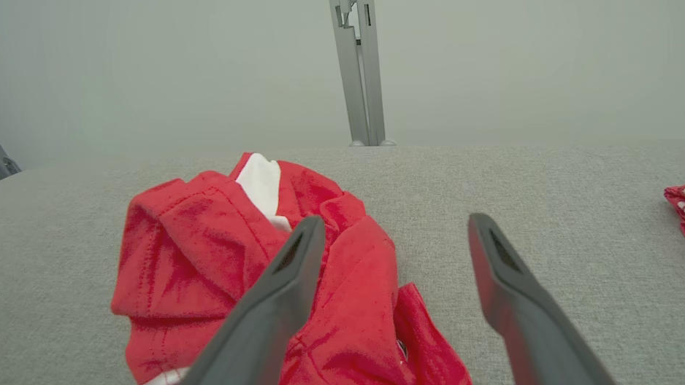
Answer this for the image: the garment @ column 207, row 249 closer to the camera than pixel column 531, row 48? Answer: Yes
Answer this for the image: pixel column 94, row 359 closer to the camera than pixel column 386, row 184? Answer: Yes
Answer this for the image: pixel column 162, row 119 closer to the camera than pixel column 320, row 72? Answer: No
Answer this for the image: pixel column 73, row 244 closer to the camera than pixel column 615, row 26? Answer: Yes
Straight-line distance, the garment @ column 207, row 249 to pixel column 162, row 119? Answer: 0.794m
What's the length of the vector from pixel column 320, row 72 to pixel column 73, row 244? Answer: 0.509m
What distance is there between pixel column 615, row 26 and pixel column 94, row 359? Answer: 0.799m
